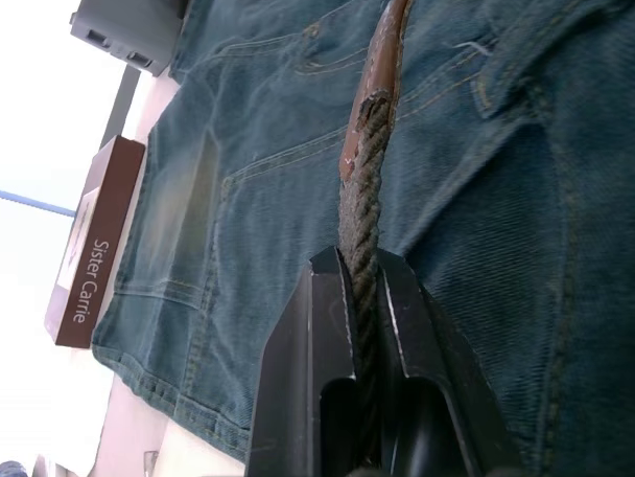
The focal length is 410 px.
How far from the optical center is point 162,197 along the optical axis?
0.38 m

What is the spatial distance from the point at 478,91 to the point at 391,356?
10.0 cm

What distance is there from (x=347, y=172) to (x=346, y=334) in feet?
0.13

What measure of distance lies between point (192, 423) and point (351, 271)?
0.19m

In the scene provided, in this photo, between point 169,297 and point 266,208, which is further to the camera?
point 169,297

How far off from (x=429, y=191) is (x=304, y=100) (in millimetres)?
110

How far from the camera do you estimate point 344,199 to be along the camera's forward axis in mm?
89

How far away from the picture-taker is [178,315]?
0.898 feet

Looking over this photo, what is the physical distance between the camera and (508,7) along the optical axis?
0.13m

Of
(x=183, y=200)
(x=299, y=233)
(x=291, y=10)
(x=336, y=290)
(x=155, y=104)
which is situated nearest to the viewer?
(x=336, y=290)

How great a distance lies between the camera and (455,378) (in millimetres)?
61

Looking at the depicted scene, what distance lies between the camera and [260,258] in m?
0.21

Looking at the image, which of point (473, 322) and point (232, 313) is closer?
point (473, 322)

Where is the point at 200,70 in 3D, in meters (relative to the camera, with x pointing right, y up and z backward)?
(-0.102, 0.145, -0.347)

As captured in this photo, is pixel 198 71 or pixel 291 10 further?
pixel 198 71

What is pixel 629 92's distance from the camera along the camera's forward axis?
96 millimetres

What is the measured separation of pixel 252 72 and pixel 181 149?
12.5 centimetres

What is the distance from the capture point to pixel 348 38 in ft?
0.66

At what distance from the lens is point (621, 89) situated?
3.84 inches

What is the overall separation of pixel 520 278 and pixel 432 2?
116mm

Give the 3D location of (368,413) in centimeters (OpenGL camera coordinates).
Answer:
(0.8, -2.8, -6.7)

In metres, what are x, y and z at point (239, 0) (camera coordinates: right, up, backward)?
(-0.065, 0.197, -0.332)

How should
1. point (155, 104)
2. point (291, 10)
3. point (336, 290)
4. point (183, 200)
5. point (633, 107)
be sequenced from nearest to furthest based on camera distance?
point (336, 290) < point (633, 107) < point (291, 10) < point (183, 200) < point (155, 104)
